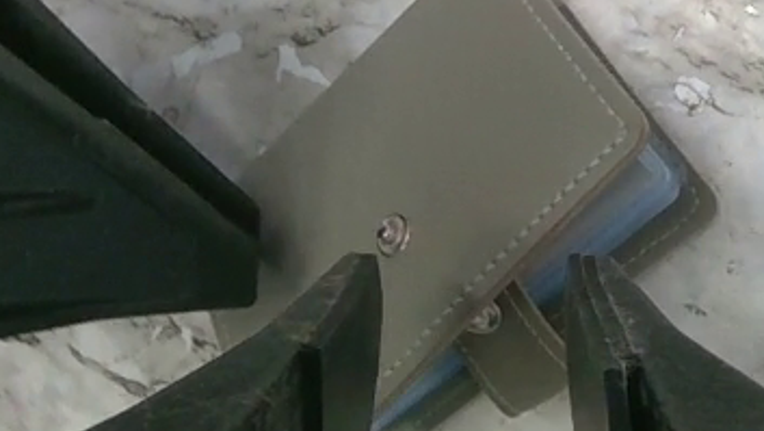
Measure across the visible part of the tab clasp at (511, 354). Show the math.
Actual size ≈ 1.9 cm
Endpoints: (476, 381), (551, 325)
Size in pixels = √((551 − 476)² + (381 − 325)²) = 94 px
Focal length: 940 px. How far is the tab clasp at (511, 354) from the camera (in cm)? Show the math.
Distance = focal length × actual size / size in pixels = 940 × 1.9 / 94 = 19.0 cm
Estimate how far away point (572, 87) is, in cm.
17.8
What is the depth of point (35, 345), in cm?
26.0
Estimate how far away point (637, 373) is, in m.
0.10
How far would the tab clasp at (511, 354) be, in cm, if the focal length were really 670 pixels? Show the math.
Distance = focal length × actual size / size in pixels = 670 × 1.9 / 94 = 13.5 cm
